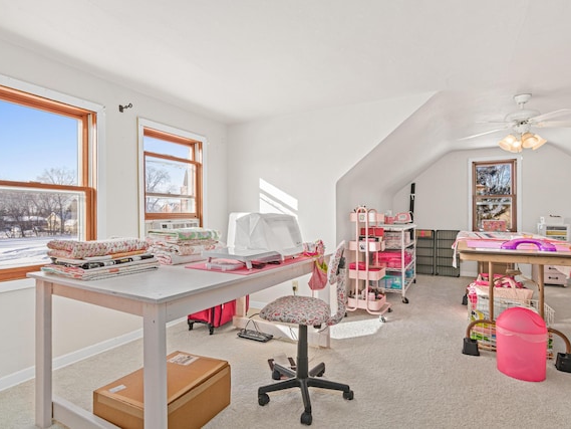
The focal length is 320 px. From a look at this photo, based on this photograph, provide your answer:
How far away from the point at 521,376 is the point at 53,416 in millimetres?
2960

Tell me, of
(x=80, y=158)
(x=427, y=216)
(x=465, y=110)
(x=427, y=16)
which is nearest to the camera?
(x=427, y=16)

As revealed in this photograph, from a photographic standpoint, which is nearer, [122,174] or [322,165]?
[122,174]

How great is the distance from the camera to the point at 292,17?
194 centimetres

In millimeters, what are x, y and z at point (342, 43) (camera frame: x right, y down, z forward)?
(398, -1181, 2243)

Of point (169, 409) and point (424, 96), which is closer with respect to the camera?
point (169, 409)

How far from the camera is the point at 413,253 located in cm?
512

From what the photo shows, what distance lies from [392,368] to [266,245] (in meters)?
1.39

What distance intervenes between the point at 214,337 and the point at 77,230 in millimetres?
1536

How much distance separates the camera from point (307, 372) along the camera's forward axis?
6.75 feet

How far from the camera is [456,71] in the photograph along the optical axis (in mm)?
2684

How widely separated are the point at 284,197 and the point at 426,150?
2.45m

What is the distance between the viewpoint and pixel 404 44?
2.26 m

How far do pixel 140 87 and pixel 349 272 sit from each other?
2952 millimetres

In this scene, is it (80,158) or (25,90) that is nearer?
(25,90)

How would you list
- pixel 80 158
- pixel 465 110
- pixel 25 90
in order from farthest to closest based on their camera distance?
pixel 465 110, pixel 80 158, pixel 25 90

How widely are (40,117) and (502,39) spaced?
343 centimetres

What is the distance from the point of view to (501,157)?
5.64 metres

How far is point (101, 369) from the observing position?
2.49 metres

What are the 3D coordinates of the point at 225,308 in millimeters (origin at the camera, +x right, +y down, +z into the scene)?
(-610, 960, 3320)

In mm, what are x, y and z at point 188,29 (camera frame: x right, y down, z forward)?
(-615, -1171, 2072)

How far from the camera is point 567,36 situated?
82.8 inches

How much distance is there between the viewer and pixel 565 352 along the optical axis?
2585 mm
